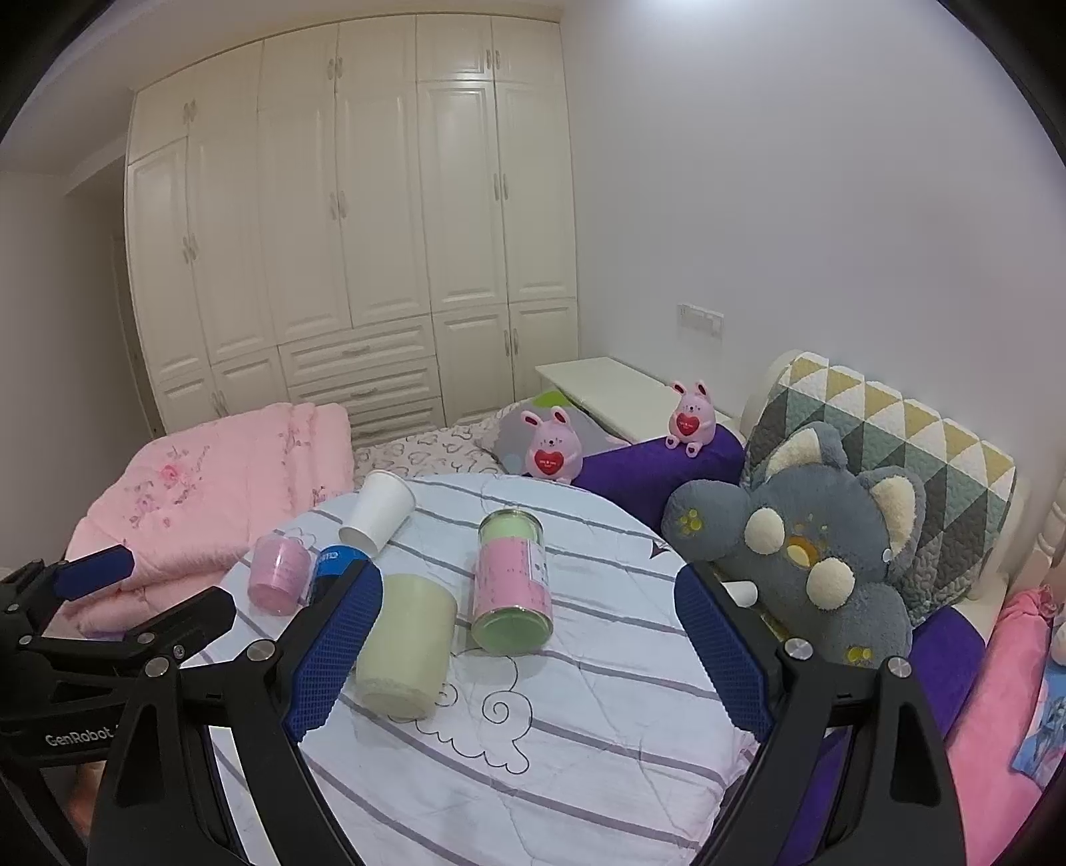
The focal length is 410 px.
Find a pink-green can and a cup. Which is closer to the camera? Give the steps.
Pink-green can: at (512, 599), depth ≈ 31.0 cm
Cup: at (383, 506), depth ≈ 45.0 cm
Comparison: 31.0 < 45.0
Answer: pink-green can
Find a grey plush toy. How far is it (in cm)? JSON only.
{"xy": [823, 539], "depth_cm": 58.7}
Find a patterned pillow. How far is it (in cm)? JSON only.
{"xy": [864, 419], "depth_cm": 64.7}
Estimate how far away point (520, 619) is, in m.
0.306
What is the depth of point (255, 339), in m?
1.633
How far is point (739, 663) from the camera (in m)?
0.073
